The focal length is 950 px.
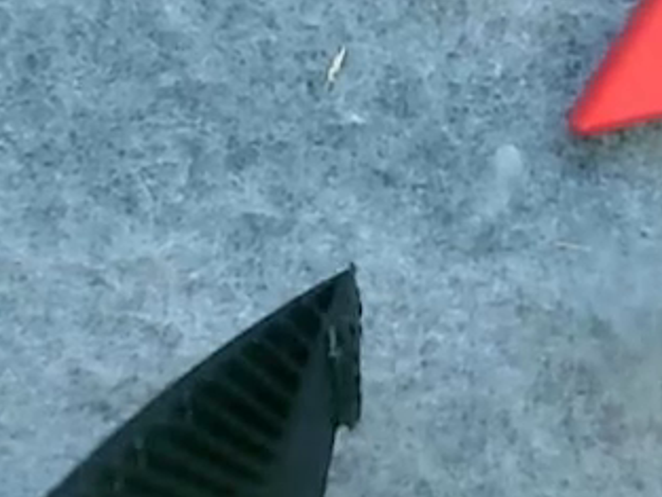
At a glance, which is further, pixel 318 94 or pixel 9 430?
pixel 9 430

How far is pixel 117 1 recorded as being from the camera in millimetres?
128

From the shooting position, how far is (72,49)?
5.17 inches

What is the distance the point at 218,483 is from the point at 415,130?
0.054 metres

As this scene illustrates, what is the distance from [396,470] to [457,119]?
0.054 metres

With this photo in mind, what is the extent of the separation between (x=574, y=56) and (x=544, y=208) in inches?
0.83

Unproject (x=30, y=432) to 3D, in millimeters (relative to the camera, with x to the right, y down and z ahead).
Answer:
(-45, 27, 152)

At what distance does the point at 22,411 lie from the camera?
15.1 cm

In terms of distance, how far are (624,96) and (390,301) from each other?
4.4 centimetres

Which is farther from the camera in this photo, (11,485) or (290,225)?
(11,485)

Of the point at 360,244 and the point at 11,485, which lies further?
the point at 11,485

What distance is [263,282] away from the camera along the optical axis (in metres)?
0.138

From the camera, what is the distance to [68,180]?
13.7cm

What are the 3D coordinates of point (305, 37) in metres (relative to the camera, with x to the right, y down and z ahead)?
(-0.003, -0.028, 0.126)

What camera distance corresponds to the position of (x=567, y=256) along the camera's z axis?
0.425ft

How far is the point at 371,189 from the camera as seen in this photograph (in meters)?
0.131

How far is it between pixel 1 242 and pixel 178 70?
0.037m

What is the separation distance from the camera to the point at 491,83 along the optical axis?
0.124 metres

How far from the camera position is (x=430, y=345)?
137 mm

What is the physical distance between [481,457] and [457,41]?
61 millimetres

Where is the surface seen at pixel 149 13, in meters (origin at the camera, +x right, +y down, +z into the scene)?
(-0.024, -0.031, 0.128)
